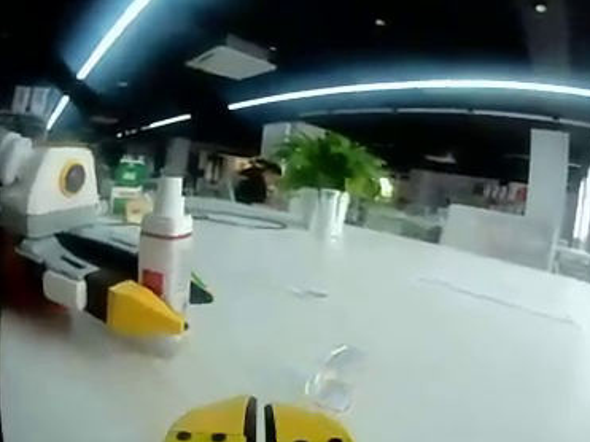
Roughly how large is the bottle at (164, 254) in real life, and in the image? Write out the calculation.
True span ≈ 7.5 cm
Opposite edges: (163, 299), (167, 176)
Span in pixels = sqrt((167 - 163)^2 + (299 - 176)^2) = 123 px
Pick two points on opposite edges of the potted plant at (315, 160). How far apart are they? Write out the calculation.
True span ≈ 24.9 cm
Opposite edges: (293, 137), (351, 197)
Span in pixels = sqrt((351 - 293)^2 + (197 - 137)^2) = 83 px
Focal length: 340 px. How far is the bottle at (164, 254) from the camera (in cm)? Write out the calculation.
Depth = focal length * true span / span in pixels = 340 * 7.5 / 123 = 20.7 cm
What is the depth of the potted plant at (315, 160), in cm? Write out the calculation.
Depth = focal length * true span / span in pixels = 340 * 24.9 / 83 = 102.0 cm
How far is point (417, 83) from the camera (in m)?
3.376
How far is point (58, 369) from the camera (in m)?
0.160
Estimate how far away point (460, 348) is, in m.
0.261
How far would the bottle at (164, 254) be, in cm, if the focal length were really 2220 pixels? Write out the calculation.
Depth = focal length * true span / span in pixels = 2220 * 7.5 / 123 = 135.4 cm
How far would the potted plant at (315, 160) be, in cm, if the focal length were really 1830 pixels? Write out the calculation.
Depth = focal length * true span / span in pixels = 1830 * 24.9 / 83 = 549.0 cm
